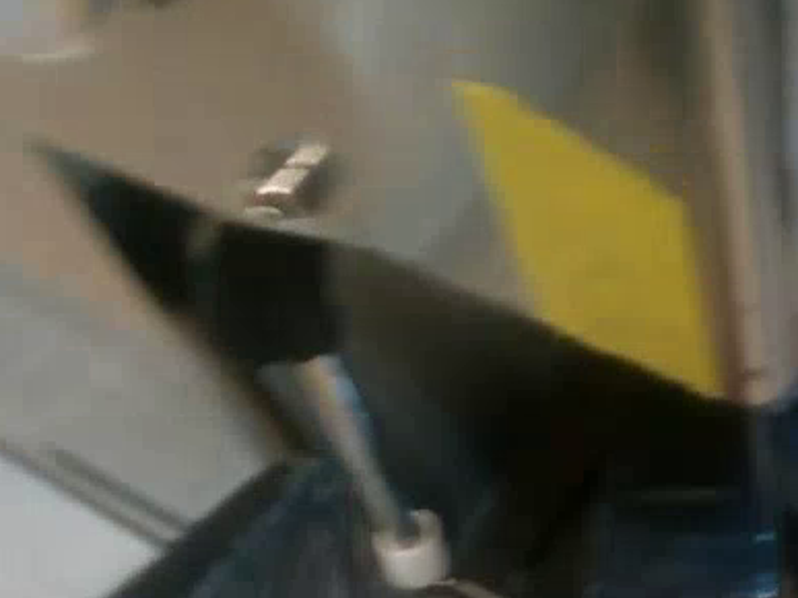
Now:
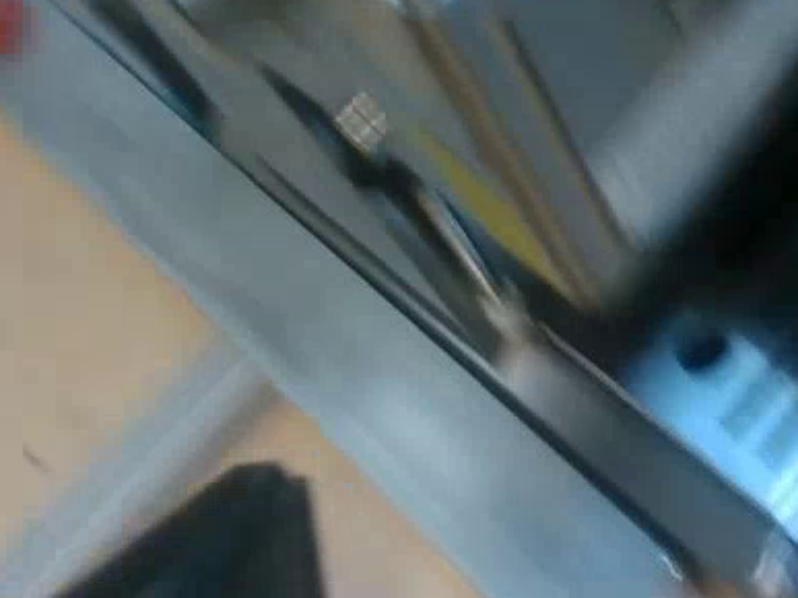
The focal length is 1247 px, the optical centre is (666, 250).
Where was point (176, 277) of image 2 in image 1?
out of view
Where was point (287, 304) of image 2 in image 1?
out of view
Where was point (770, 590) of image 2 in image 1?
out of view
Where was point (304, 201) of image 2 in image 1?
[68, 467]
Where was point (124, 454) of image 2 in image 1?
out of view
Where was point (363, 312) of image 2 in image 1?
out of view
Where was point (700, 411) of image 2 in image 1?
out of view
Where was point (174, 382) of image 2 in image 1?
out of view
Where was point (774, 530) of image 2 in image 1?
out of view
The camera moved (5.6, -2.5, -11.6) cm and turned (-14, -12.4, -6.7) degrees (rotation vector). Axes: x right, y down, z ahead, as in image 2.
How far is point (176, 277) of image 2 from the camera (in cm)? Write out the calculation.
In image 1: out of view, so can't triangulate
Estimated depth ≈ 49.6 cm
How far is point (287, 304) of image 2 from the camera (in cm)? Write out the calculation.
In image 1: out of view, so can't triangulate
Estimated depth ≈ 47.8 cm
